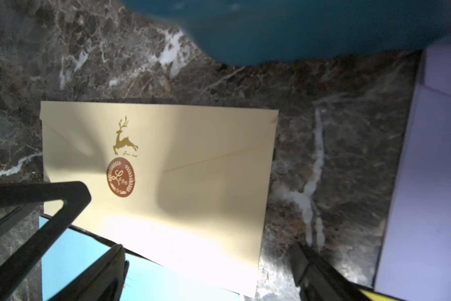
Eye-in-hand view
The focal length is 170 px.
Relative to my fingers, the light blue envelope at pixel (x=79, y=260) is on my left.
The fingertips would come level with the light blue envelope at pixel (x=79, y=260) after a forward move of 4.3cm.
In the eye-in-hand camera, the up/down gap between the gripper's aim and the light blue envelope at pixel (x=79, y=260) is 7.6cm down.
